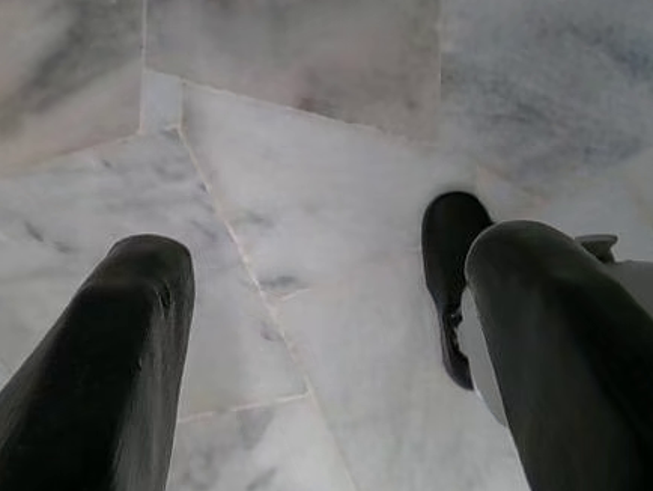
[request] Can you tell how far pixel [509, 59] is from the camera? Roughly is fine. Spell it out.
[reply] Twenty-three inches
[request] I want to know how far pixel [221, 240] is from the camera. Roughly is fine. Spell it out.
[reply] Twenty-five inches
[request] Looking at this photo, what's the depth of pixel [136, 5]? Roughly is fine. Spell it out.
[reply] Twenty-four inches
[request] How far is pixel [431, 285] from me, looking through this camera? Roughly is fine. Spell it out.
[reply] Twenty-four inches
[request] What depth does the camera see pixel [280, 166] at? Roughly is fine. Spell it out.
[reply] Twenty-four inches
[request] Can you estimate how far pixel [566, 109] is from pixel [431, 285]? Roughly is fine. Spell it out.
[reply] Eight inches
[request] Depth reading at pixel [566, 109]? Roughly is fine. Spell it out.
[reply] Twenty-three inches
